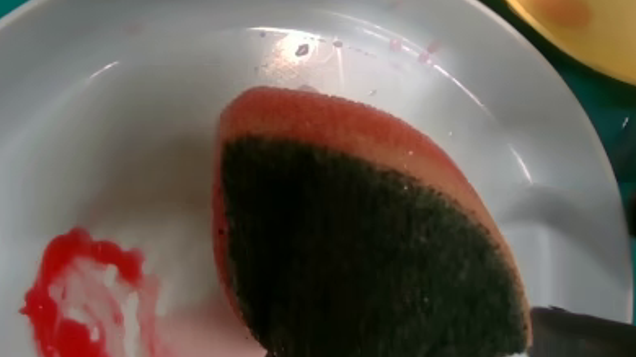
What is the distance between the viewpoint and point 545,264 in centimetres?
15.0

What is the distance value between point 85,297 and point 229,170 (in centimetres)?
7.4

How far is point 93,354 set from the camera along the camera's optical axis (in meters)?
0.132

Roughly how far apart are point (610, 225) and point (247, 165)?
0.354 ft

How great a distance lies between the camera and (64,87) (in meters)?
0.120

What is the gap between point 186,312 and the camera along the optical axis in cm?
13.6

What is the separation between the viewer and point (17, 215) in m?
0.123

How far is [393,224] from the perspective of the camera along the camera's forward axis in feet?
0.235

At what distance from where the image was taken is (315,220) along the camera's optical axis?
71 millimetres

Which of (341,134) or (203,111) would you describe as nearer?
(341,134)

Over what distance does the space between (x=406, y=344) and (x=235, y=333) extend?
0.081 meters

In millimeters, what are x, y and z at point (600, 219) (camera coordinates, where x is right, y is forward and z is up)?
(75, 139, -11)

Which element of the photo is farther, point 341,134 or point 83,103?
point 83,103

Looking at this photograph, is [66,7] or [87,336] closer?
[66,7]

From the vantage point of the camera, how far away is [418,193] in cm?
7.3

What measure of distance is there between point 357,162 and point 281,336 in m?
0.025

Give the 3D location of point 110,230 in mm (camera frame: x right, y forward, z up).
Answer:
(-50, 129, -13)

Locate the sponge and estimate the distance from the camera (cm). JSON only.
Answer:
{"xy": [364, 253], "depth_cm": 7.0}

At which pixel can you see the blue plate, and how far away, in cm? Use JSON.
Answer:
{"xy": [129, 114], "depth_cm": 12.5}
